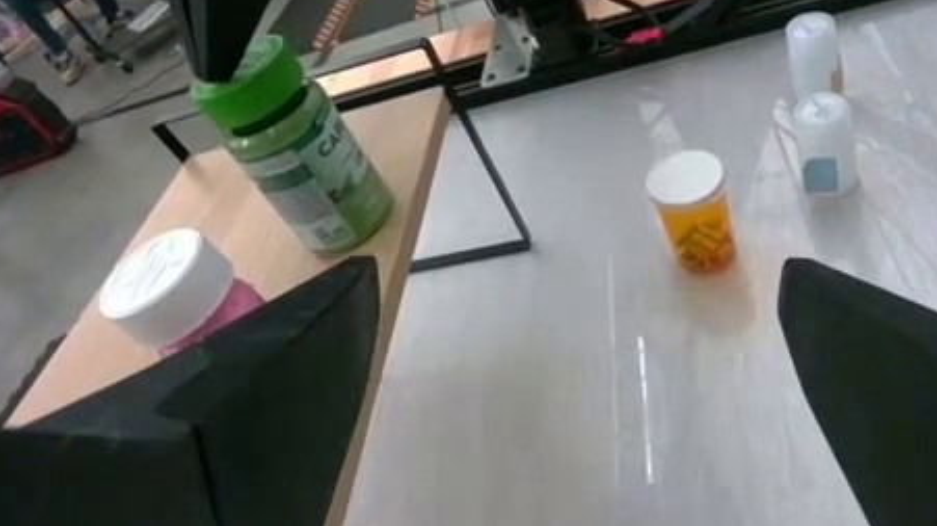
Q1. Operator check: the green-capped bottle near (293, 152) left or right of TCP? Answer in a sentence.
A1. Pretty sure it's left.

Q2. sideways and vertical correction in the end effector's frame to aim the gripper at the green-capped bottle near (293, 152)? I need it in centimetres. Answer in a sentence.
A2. You'd move 10.9 centimeters left and 3.7 centimeters down.

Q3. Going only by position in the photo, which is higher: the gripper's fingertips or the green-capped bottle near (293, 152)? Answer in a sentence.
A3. In the photo, the green-capped bottle near (293, 152) appears higher than the gripper's fingertips.

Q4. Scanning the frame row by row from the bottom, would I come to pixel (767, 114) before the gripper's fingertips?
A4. No.

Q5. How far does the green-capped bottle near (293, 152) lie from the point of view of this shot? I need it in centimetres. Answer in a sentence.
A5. It's roughly 28.9 centimeters from the lens.

